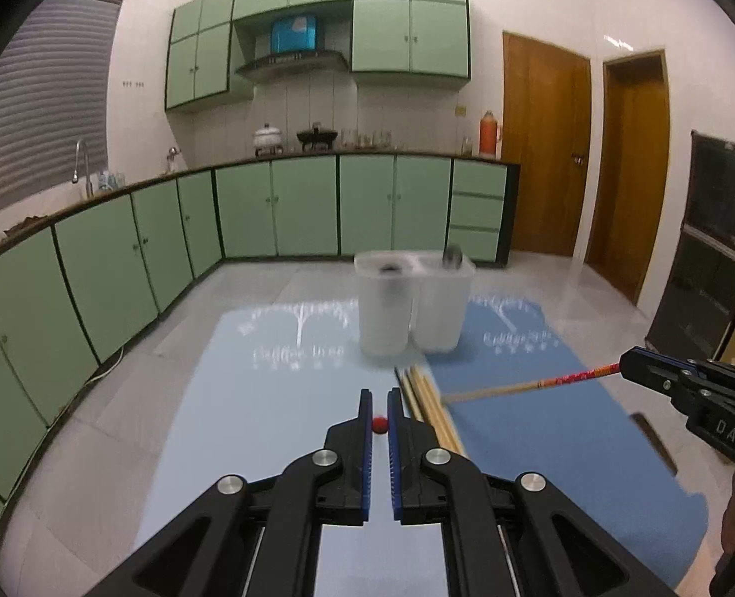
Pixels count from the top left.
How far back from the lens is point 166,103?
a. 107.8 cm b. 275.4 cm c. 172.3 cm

c

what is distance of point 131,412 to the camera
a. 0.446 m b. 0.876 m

b

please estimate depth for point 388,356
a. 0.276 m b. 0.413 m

b

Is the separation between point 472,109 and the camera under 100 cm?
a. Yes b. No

b

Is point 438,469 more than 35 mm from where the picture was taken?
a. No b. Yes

b

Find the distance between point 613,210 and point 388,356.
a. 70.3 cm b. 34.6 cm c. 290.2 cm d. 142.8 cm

c

